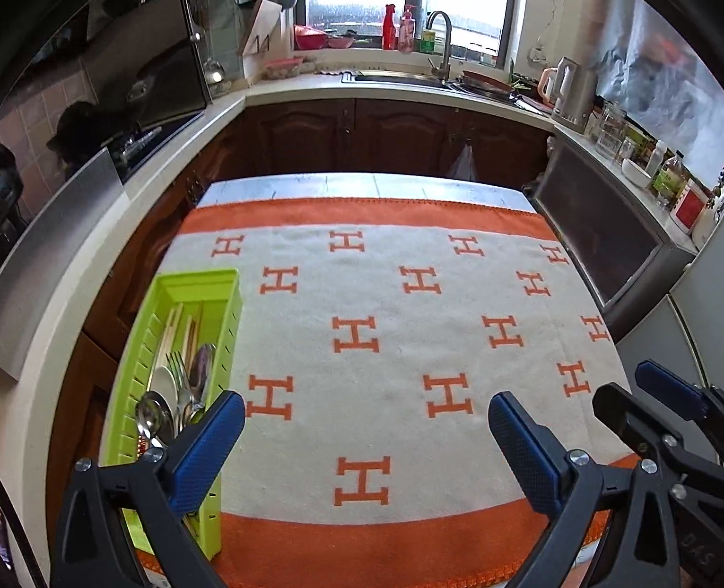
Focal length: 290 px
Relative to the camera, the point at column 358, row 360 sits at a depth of 29.2 cm.
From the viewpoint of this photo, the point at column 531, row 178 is 97.8 cm away.
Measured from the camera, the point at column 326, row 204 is 46.3 cm away.
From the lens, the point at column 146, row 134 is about 51.3 cm away.
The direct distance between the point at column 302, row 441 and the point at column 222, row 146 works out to 76.8 cm.
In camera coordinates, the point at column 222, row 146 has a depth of 66.4 cm.
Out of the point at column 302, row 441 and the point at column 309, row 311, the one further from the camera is the point at column 309, row 311.
